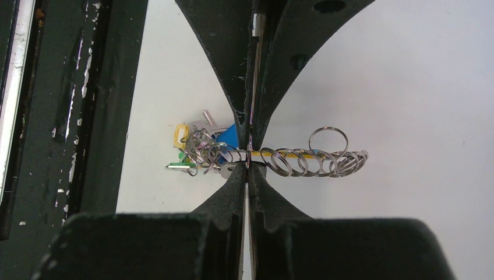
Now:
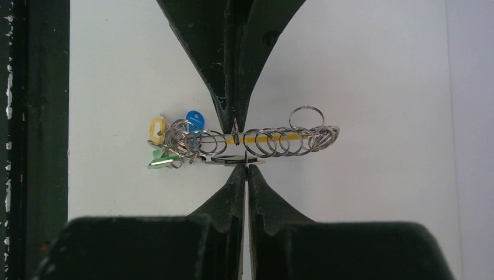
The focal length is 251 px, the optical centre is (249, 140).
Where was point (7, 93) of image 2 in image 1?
[85, 74]
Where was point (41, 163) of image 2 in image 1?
[101, 141]
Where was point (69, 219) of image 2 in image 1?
[118, 198]
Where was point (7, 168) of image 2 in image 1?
[76, 143]
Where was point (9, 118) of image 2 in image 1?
[83, 96]
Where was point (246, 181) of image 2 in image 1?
on the gripper
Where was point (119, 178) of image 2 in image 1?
[168, 167]
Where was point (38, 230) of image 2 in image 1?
[91, 203]
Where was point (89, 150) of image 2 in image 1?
[145, 136]
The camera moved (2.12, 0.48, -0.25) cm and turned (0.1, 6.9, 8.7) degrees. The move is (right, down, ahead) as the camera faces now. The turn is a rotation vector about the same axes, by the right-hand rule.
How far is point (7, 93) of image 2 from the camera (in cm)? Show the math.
Match in image 1: (85, 74)
Lens distortion: small
Without the rotation = (85, 74) rotated by (-0.1, -6.9, -8.7) degrees = (29, 99)
Disparity in x = 29 - 7 = 22 px
Pixels from centre = 29 - 249 = -220 px
Depth = (focal length * move right - pixels from centre * move ahead) / disparity = (251 * 2.12 - (-220) * (-0.25)) / 22 = (532.12 - 55) / 22 = 477.12 / 22 = 21.7 cm
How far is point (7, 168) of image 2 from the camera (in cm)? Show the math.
Match in image 1: (76, 143)
Lens distortion: small
Without the rotation = (76, 143) rotated by (-0.1, -6.9, -8.7) degrees = (30, 175)
Disparity in x = 30 - 7 = 23 px
Pixels from centre = 30 - 249 = -219 px
Depth = (focal length * move right - pixels from centre * move ahead) / disparity = (251 * 2.12 - (-219) * (-0.25)) / 23 = (532.12 - 54.75) / 23 = 477.37 / 23 = 20.8 cm
